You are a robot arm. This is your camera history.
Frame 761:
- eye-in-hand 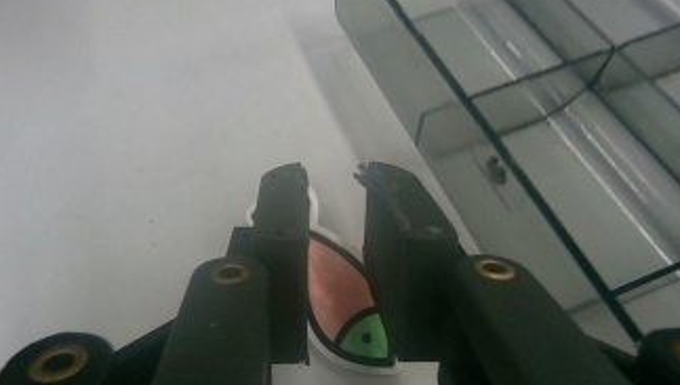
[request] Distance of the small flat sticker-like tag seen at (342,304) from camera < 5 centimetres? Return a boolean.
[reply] false
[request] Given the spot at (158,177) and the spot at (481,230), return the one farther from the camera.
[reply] the spot at (158,177)
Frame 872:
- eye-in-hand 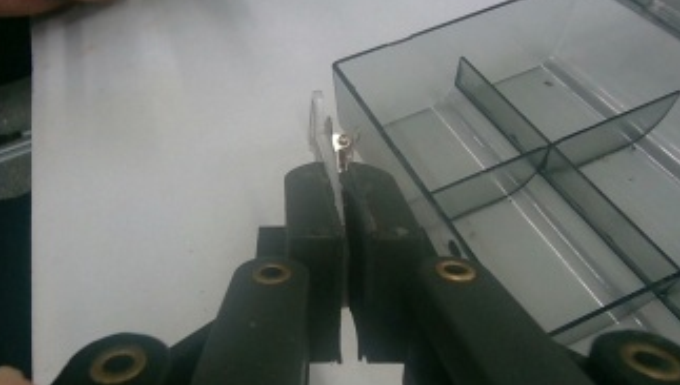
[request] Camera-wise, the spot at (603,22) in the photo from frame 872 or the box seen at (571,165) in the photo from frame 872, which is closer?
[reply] the box seen at (571,165) in the photo from frame 872
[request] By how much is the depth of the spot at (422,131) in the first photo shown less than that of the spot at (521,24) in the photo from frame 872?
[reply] 8.1 centimetres
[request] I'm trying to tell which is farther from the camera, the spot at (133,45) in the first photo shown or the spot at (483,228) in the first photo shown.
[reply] the spot at (133,45) in the first photo shown
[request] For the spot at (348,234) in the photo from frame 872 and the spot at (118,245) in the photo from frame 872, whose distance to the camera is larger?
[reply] the spot at (118,245) in the photo from frame 872
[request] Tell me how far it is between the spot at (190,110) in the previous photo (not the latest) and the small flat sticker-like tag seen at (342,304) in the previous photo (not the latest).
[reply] around 8.8 centimetres
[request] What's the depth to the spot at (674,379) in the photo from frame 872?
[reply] around 5.6 centimetres
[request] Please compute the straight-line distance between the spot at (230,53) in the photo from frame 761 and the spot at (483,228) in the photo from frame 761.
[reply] around 11.3 centimetres
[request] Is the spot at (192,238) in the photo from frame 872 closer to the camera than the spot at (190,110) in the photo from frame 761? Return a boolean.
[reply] false
